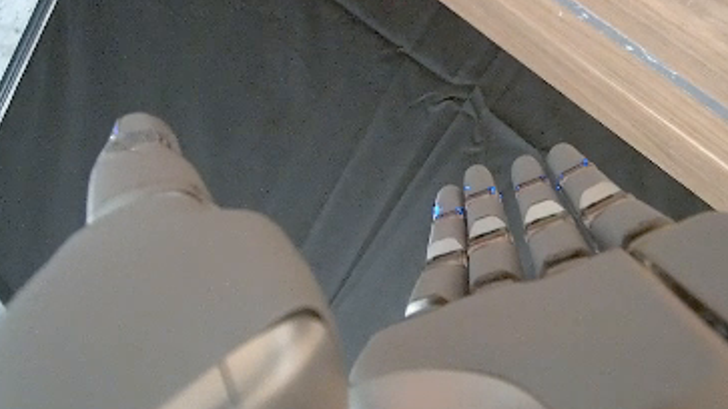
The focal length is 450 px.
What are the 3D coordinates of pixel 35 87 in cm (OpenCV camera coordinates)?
(-60.4, -20.7, 92.7)

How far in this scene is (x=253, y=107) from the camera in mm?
719

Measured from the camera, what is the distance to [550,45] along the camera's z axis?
0.397 meters

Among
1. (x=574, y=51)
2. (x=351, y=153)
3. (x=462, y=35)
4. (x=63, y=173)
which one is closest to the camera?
(x=574, y=51)

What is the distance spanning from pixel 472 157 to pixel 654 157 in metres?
0.217

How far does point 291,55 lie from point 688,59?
561 millimetres

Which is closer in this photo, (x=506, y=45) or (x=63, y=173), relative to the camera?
(x=506, y=45)

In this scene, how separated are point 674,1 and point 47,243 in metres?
1.031

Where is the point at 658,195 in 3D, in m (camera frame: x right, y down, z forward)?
(0.349, -0.009, 0.482)

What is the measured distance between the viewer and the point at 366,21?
2.091 feet

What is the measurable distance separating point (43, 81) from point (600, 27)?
0.988 m

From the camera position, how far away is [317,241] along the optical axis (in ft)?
2.208

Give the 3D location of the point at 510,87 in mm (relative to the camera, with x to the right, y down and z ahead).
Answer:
(192, -140, 550)

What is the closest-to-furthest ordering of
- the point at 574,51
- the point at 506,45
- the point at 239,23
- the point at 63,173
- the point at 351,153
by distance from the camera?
the point at 574,51
the point at 506,45
the point at 351,153
the point at 239,23
the point at 63,173

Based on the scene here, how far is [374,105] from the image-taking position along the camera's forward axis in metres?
0.633

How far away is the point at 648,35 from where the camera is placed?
0.797 feet

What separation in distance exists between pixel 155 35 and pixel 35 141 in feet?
1.060

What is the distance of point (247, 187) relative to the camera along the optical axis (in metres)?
0.724

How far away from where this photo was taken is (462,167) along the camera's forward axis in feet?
1.899

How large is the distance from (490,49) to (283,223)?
38.0 cm

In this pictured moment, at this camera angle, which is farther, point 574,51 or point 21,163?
point 21,163

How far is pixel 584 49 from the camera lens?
34.1 cm

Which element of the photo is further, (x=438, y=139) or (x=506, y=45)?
(x=438, y=139)
